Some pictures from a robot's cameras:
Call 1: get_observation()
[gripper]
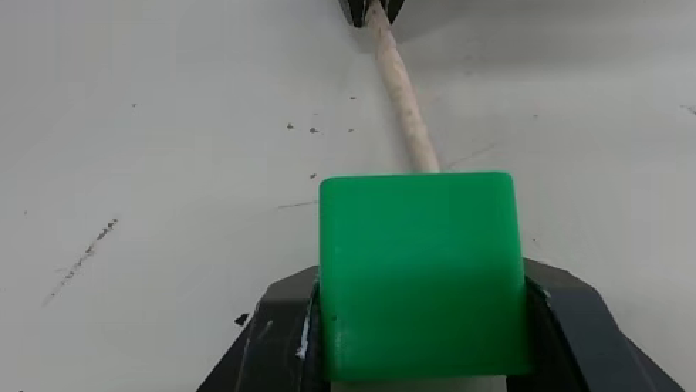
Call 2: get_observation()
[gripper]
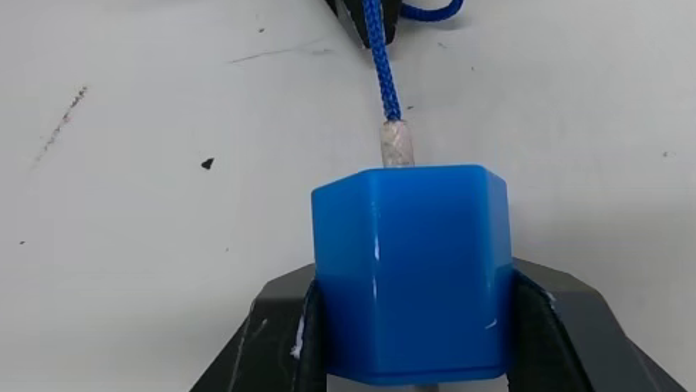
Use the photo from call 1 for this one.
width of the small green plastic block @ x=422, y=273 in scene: 2.9 centimetres
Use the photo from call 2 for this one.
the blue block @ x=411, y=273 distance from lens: 7.9 centimetres
